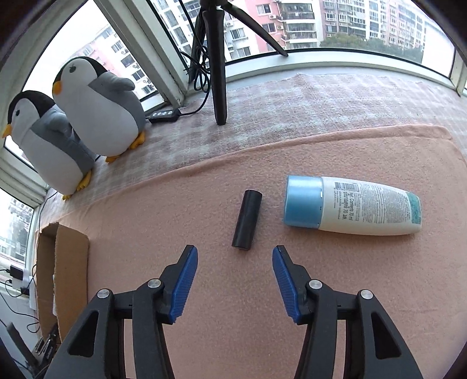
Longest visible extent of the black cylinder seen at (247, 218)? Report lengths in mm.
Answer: It's 53 mm long.
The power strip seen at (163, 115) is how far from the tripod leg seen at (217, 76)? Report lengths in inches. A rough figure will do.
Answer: My estimate is 5 in.
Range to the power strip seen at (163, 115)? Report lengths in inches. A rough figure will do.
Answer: Looks like 11 in.
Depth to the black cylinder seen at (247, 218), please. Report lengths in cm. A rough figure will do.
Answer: That's 15 cm.
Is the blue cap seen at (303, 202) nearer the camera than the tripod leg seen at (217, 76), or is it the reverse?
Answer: The blue cap is closer to the camera.
